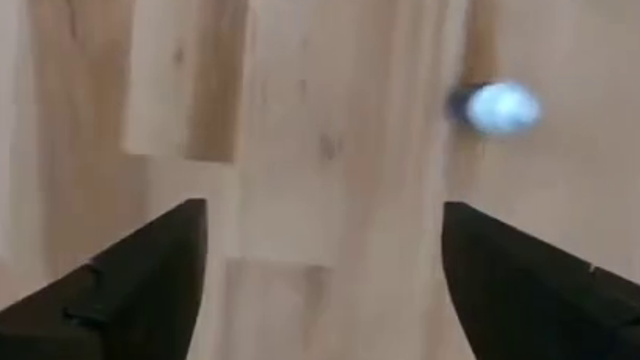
is the tiny bottle located at (495, 106) left of the jaws
Answer yes or no.
=> no
Along the approach axis, how far is the tiny bottle located at (495, 106) ahead of the jaws (cm)? Round it. Don't use digits.
=> seven centimetres
